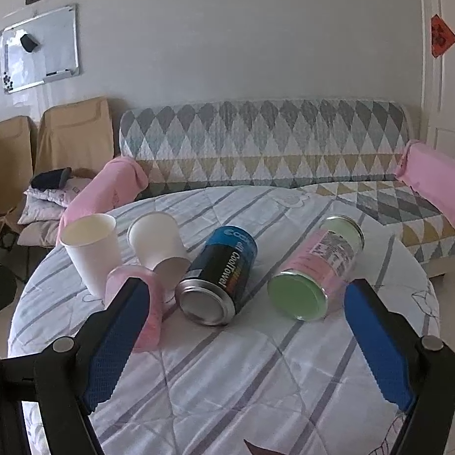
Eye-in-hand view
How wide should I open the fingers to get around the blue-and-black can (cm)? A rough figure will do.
6 centimetres
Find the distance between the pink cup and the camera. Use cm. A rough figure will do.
26 centimetres
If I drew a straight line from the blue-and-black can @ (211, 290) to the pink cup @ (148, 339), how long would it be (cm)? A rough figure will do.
8 centimetres
